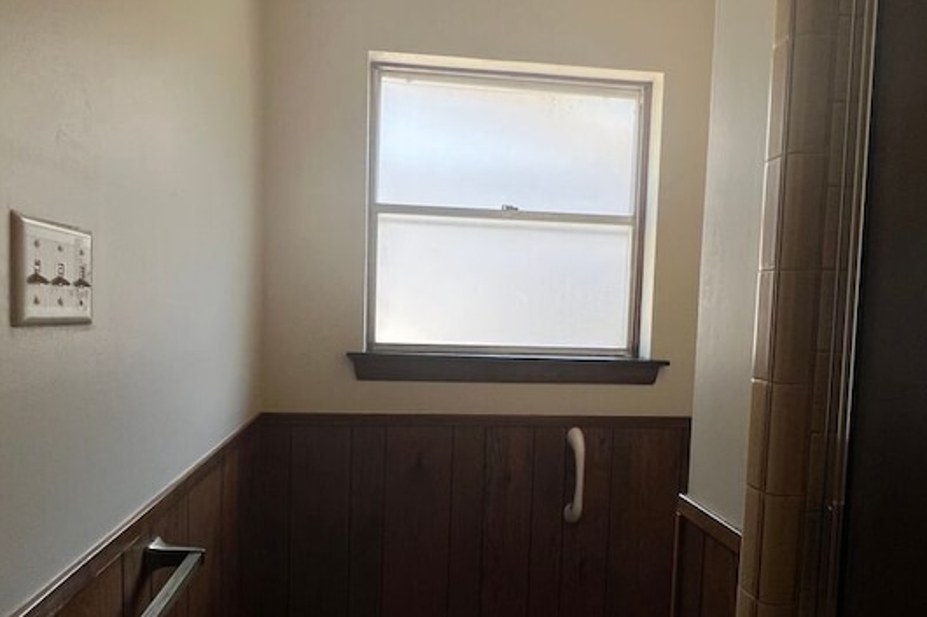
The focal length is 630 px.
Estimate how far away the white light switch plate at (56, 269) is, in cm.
71.2
